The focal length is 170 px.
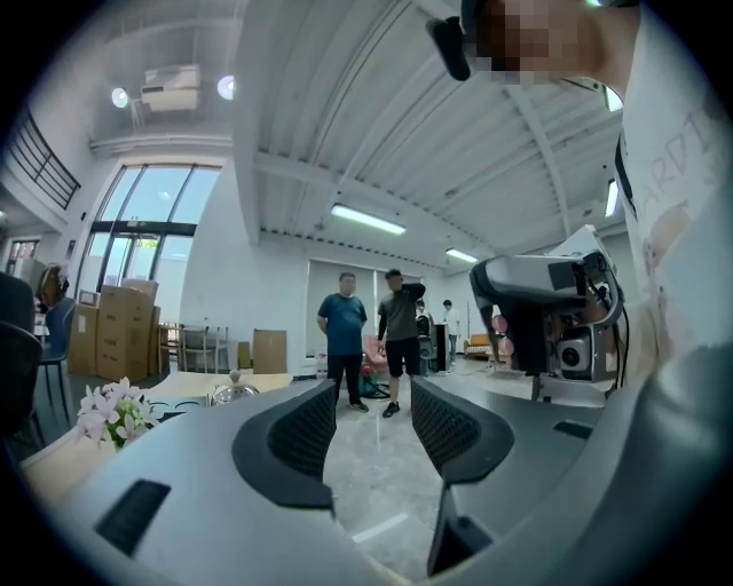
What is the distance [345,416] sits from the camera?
181.6 cm

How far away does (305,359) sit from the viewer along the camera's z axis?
3309mm

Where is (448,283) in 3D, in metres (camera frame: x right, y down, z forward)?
(2.594, -0.338, 5.459)

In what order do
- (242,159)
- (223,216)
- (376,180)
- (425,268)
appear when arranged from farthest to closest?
1. (425,268)
2. (223,216)
3. (376,180)
4. (242,159)

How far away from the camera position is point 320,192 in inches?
88.61

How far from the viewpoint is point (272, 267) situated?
321.4 centimetres

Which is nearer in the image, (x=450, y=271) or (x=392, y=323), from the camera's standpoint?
(x=392, y=323)

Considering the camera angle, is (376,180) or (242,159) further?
(376,180)

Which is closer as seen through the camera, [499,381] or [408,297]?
[408,297]

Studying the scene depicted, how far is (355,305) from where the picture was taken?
2.12 metres

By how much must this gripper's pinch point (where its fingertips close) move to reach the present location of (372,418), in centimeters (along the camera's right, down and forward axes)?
(2.3, 139.7, 164.5)

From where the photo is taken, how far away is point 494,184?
1891mm

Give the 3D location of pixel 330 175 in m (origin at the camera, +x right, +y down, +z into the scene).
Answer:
(-0.488, -1.453, 1.867)

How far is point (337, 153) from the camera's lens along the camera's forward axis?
1.65m

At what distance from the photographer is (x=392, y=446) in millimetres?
1225

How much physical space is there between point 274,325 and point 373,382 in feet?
7.08

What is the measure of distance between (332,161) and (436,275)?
15.999ft

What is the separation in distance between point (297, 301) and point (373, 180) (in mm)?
2646

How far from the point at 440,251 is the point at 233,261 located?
15.492 feet

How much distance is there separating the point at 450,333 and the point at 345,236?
11.677 ft

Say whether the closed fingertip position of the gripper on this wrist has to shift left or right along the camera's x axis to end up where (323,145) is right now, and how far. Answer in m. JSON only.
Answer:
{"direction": "left", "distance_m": 0.516}

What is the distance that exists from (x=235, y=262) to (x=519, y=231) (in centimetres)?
589.7

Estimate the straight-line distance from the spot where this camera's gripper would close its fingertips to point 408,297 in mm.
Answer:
1918

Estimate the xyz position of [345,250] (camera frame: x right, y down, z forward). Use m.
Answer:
(-0.594, -1.042, 4.060)

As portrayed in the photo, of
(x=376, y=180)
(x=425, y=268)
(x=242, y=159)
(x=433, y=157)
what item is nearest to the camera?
(x=242, y=159)

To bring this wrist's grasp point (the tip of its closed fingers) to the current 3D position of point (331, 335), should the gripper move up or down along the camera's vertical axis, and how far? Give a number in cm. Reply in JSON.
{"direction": "down", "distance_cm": 45.1}

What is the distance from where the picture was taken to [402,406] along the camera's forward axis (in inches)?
79.36
